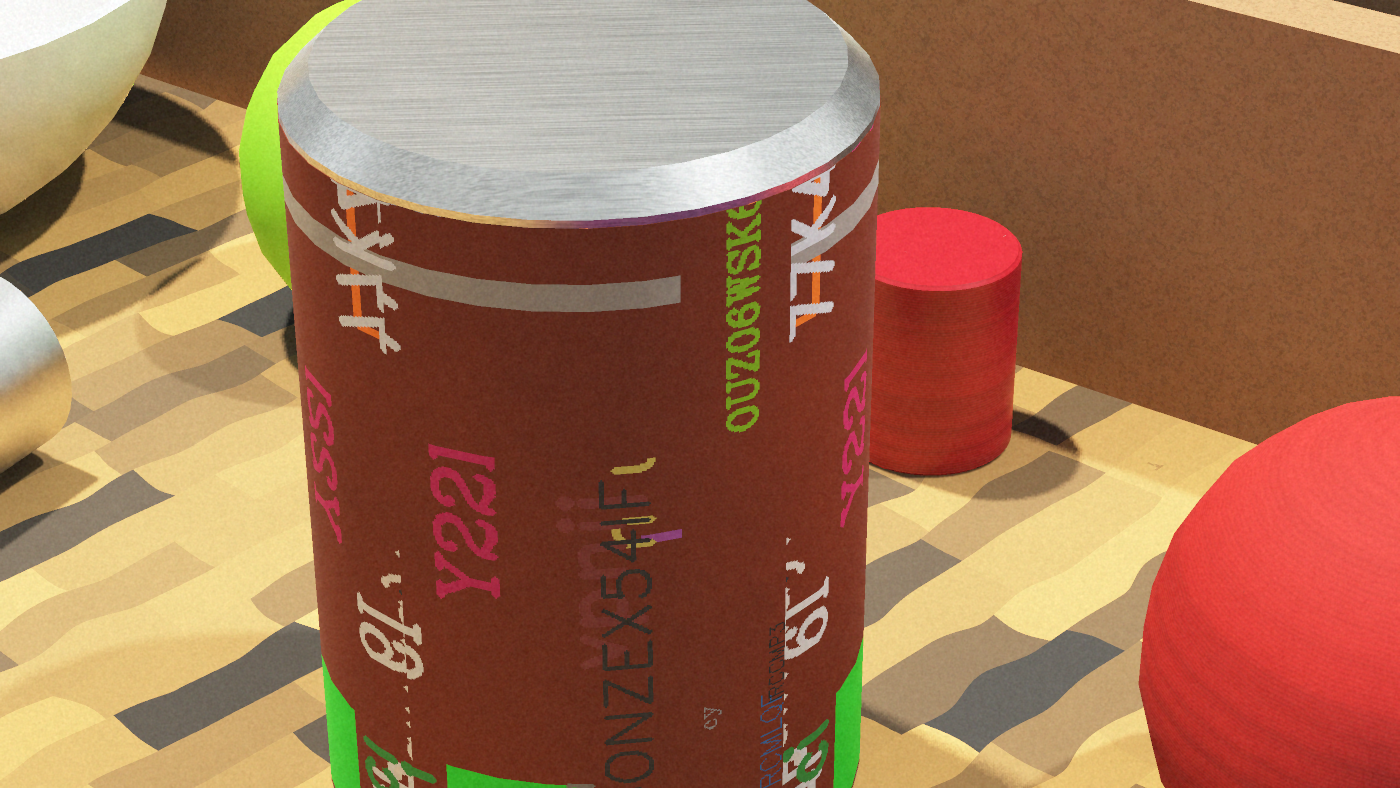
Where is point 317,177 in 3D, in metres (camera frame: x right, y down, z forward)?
(-0.045, -0.025, 0.345)

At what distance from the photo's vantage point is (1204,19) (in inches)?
18.27

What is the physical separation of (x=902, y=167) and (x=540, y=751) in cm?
17.5

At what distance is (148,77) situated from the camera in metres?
0.62

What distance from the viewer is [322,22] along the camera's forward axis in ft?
1.65

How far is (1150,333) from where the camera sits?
0.50 m

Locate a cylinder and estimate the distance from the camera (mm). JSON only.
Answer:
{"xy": [943, 340], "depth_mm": 471}

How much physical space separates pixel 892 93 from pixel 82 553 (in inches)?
6.18

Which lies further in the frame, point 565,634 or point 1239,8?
point 1239,8

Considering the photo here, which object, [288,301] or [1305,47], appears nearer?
[1305,47]

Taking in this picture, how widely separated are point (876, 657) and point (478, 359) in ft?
0.39

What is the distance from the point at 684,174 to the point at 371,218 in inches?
1.45

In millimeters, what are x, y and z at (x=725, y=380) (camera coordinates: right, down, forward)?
(3, -2, 347)

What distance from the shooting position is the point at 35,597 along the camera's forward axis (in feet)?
1.49

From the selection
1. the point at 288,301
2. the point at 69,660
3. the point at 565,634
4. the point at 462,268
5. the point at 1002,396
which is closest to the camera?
the point at 462,268

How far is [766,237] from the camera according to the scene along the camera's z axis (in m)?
0.34

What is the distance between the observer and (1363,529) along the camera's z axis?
0.35m

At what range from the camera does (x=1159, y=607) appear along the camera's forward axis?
0.38 m
